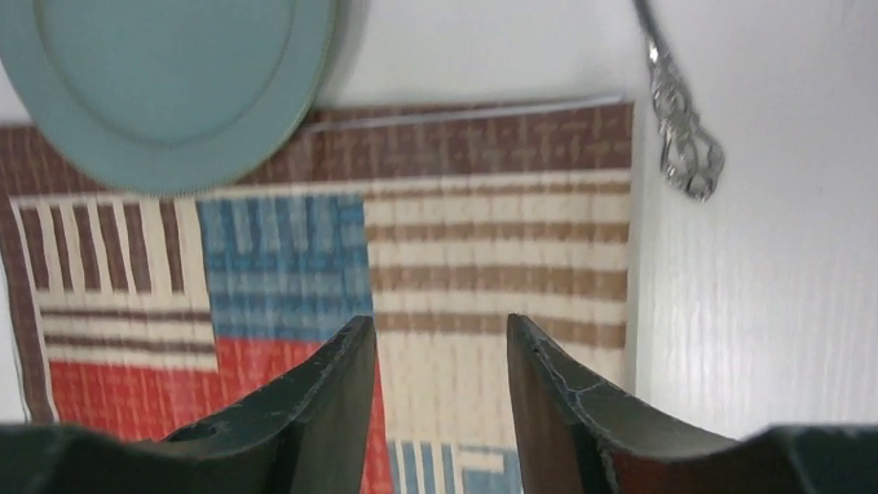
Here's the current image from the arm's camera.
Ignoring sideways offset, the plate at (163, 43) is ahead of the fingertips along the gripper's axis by 20.3 cm.
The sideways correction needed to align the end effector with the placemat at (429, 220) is 0.6 cm to the left.
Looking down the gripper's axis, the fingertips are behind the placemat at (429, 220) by 11.2 cm.
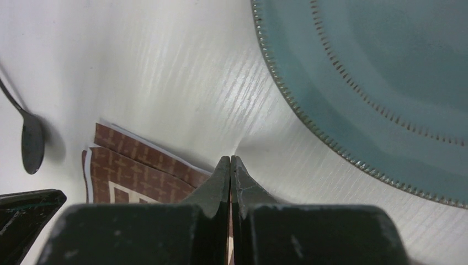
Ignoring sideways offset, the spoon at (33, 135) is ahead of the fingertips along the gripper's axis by 5.0 cm.
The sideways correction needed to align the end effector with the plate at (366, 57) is 6.6 cm to the right.
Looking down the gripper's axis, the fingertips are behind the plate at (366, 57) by 2.0 cm.
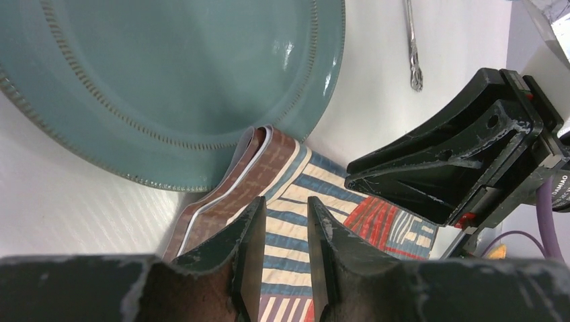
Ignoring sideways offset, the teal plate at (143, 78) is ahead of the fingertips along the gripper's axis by 6.0 cm.
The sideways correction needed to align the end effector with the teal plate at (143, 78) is 8.0 cm to the left.
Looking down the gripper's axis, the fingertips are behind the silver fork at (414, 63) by 23.3 cm.
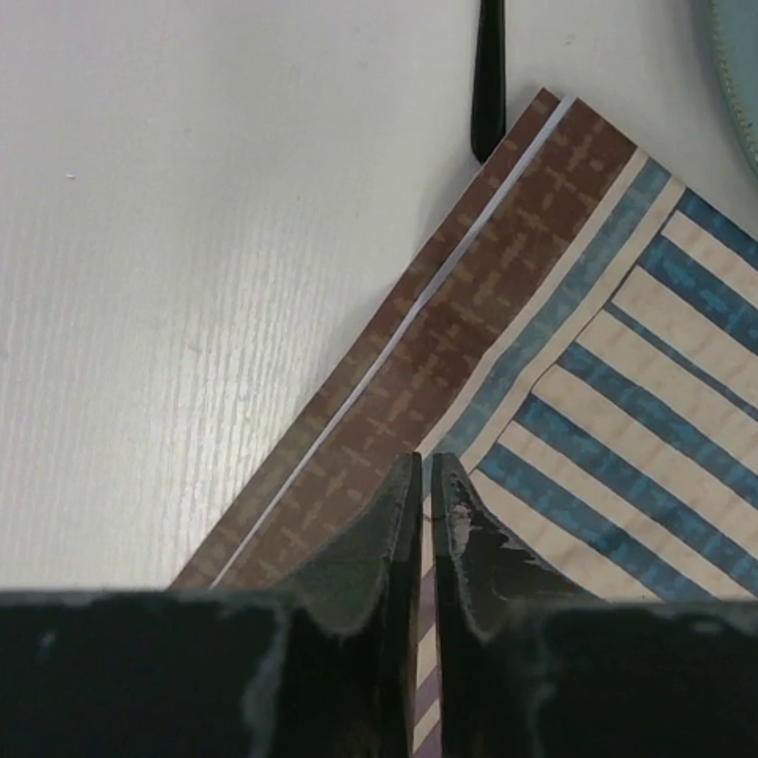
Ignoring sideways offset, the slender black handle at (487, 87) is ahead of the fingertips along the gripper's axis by 12.8 cm.
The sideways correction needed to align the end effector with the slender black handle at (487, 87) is 1.9 cm to the right.
